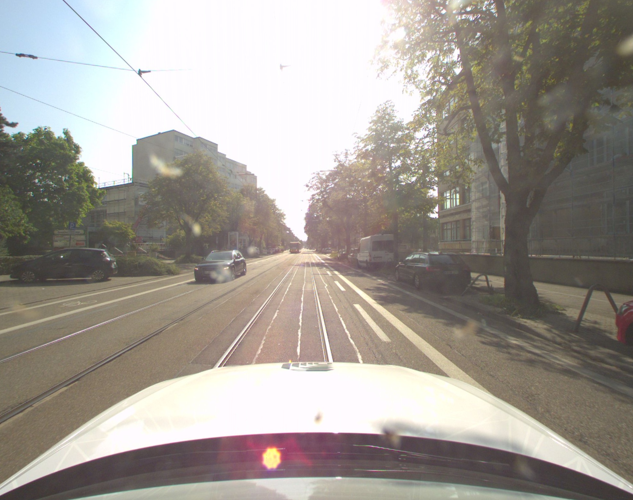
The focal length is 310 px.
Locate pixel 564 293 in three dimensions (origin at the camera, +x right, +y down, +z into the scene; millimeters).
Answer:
(7363, 1270, 9640)

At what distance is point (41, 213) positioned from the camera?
23.7m

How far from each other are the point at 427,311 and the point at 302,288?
4.98 meters

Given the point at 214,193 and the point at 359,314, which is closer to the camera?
the point at 359,314

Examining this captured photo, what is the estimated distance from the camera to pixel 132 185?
46030mm

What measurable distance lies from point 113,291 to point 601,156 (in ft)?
83.7

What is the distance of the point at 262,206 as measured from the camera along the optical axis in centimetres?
5984

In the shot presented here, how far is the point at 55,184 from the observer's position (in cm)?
2465

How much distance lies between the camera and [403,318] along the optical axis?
6702 mm

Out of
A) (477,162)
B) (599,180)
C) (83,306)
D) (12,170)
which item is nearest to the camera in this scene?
(83,306)

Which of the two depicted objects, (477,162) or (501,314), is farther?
(477,162)

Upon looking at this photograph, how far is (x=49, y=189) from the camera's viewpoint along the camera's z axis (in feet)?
85.8

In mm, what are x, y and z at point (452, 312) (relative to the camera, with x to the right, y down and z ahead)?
(3248, 1485, 7679)

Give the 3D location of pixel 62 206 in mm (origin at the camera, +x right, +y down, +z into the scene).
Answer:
(-22354, -3801, 26089)

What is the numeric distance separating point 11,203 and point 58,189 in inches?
722

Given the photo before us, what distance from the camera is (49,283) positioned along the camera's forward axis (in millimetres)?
13592

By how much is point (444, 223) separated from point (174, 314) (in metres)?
41.5

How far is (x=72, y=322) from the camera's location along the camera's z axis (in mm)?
6313

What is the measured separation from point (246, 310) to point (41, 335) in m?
3.82

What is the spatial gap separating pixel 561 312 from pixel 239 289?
9.24m

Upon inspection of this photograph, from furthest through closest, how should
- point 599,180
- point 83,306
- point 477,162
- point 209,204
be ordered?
point 209,204 > point 599,180 > point 477,162 > point 83,306

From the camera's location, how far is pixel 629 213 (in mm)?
18255

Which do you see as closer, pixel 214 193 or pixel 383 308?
pixel 383 308
